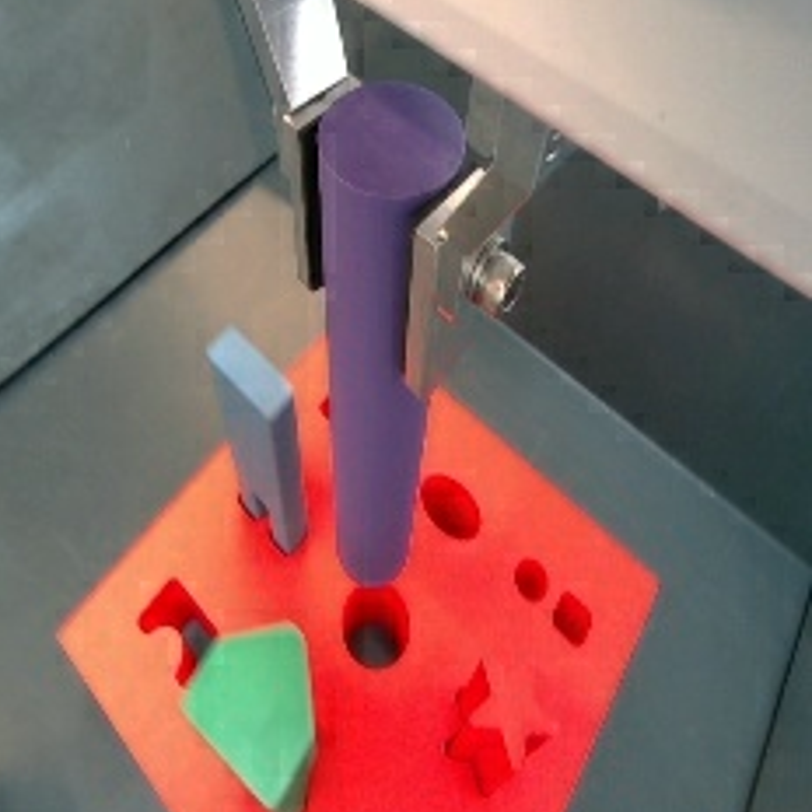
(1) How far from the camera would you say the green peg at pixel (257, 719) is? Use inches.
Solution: 6.7
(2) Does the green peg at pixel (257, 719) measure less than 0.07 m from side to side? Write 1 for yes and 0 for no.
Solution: 1
